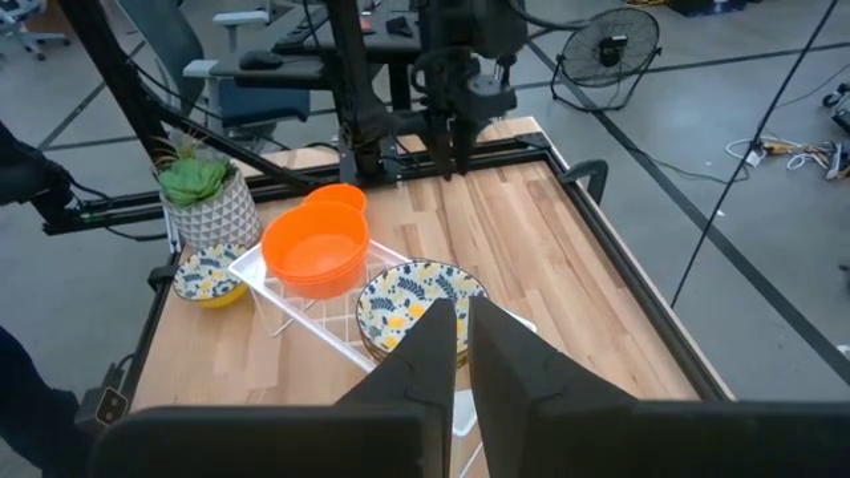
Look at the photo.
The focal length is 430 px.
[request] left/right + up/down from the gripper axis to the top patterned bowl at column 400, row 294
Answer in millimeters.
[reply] 31 mm to the left and 145 mm down
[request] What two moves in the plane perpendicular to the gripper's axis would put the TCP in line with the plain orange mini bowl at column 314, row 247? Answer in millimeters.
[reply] 141 mm to the left and 135 mm down
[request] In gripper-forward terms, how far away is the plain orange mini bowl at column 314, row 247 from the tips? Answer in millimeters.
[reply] 391 mm
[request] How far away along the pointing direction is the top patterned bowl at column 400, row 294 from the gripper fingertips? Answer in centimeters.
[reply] 29.0 cm
